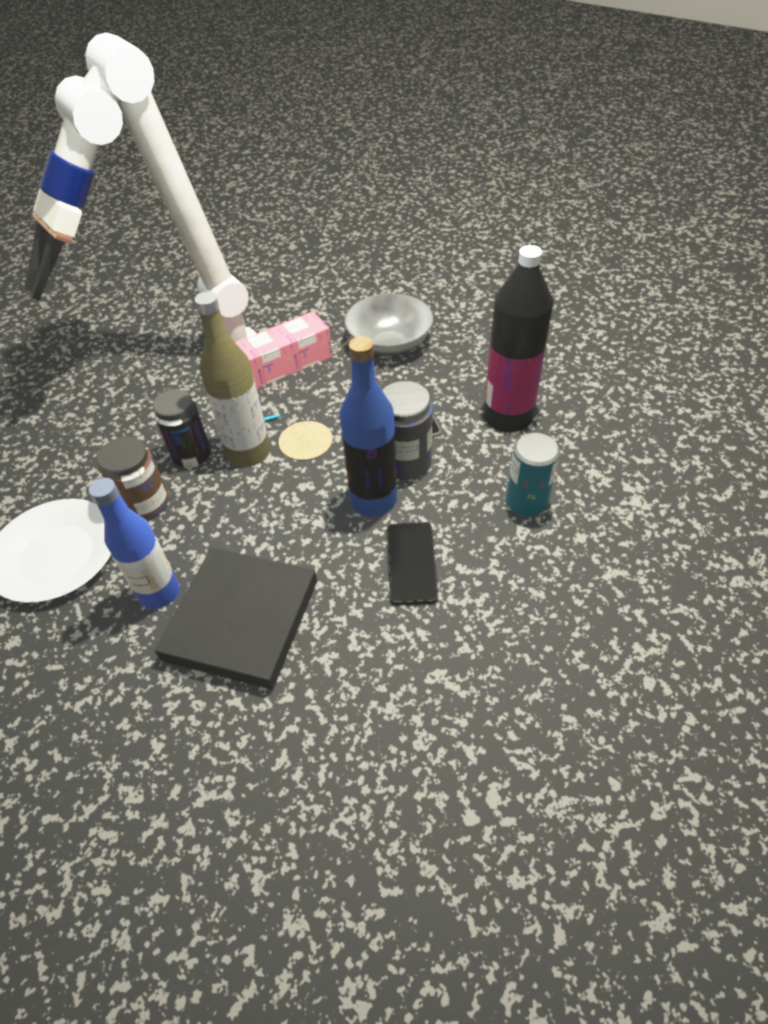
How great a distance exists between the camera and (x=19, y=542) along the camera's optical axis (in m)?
1.05

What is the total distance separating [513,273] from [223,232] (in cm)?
93.6

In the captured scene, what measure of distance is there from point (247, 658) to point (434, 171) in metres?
1.47

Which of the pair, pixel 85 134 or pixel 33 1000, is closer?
pixel 33 1000

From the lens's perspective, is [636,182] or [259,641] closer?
[259,641]

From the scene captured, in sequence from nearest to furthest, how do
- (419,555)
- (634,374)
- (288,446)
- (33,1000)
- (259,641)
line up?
(33,1000), (259,641), (419,555), (288,446), (634,374)

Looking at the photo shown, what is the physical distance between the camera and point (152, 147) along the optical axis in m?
0.99

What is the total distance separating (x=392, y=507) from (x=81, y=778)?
562mm

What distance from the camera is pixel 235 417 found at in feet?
3.47

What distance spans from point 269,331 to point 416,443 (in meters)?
0.42

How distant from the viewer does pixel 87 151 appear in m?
0.94

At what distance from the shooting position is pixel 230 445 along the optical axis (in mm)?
1109

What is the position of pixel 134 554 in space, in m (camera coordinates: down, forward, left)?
(0.055, 0.875, 0.322)

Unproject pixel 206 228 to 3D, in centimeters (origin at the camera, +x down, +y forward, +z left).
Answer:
(-46.9, 112.2, 29.3)

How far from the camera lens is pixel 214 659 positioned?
885 mm

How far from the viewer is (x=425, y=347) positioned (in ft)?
4.37

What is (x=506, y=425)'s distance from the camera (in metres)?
1.16
